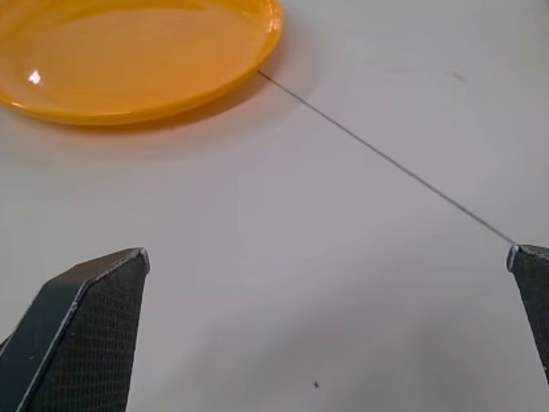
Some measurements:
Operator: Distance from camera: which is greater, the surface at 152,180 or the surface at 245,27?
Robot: the surface at 245,27
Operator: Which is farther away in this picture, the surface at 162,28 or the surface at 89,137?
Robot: the surface at 162,28
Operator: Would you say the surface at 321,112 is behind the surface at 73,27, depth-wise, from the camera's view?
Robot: no
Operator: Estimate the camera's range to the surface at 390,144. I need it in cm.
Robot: 28.7 centimeters
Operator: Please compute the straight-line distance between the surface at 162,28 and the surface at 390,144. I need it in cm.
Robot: 18.0 centimeters
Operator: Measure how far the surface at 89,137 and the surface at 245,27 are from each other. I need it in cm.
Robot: 13.6 centimeters
